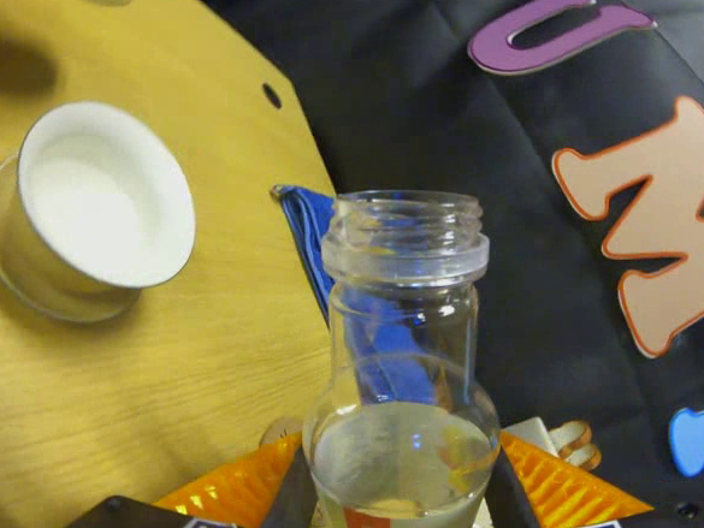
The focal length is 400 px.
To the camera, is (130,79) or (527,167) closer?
(130,79)

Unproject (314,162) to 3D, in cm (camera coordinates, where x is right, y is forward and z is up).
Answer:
(-6.8, 64.7, 19.7)

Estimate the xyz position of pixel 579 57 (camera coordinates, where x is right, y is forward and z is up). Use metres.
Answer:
(0.374, 0.493, 0.416)

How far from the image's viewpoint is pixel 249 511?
0.084 m

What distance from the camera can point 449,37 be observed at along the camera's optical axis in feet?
1.916

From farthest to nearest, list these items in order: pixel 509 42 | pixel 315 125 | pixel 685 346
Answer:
1. pixel 315 125
2. pixel 509 42
3. pixel 685 346

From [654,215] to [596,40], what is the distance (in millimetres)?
381

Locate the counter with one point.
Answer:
[0, 395]

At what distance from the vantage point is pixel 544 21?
512 mm

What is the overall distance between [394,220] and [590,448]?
18.25 inches

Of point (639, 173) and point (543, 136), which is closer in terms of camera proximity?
point (639, 173)

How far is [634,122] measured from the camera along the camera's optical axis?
0.450m

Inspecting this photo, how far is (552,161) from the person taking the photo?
505mm

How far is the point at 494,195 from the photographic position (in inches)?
21.34

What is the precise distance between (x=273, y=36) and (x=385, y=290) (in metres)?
0.920

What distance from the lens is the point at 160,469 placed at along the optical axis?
16.0cm

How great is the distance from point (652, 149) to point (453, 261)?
58.8 centimetres

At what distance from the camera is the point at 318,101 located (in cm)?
69.1
